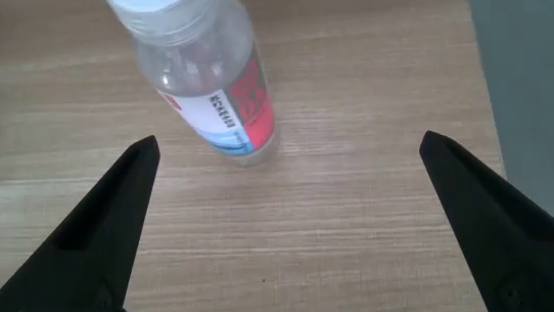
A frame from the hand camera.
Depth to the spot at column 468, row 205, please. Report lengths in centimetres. 9.4 centimetres
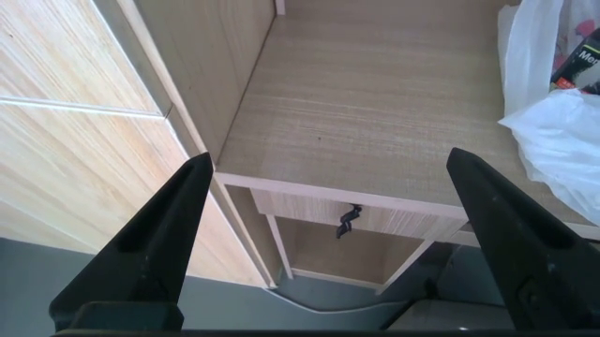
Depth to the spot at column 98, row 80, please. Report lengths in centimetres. 23.6 centimetres
